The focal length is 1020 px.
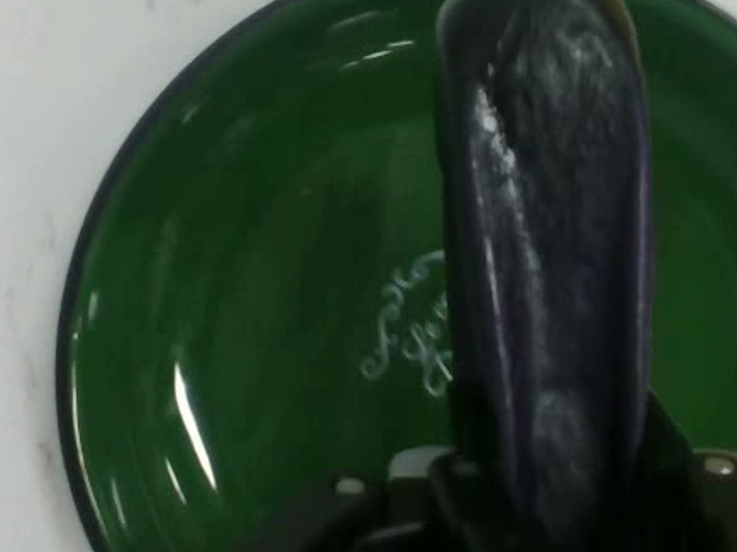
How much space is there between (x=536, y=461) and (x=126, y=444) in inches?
6.59

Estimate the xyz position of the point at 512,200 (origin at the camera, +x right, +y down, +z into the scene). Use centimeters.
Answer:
(2.1, -1.1, 14.9)

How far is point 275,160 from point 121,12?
73mm

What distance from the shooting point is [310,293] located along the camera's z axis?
30.3 centimetres

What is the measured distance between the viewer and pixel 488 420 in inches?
6.01

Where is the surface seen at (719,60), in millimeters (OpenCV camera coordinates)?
(96, -59, 280)

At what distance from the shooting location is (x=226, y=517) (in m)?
0.295

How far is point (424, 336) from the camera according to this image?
297 mm

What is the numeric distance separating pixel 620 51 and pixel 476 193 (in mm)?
30

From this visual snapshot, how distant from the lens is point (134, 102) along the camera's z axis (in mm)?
321

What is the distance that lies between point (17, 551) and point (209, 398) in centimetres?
7.5

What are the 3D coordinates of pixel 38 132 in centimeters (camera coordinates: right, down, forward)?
(-10.4, -4.5, 32.4)

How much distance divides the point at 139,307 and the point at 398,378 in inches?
3.05

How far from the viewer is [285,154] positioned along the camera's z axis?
30.4 cm

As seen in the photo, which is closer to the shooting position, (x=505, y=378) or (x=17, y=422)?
(x=505, y=378)

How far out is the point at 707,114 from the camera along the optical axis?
0.286 metres

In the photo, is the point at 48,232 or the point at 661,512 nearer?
the point at 661,512

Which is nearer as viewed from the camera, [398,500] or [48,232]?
[398,500]

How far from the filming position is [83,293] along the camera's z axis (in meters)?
0.288

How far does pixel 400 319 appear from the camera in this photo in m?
0.299

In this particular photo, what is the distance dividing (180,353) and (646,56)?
0.159m
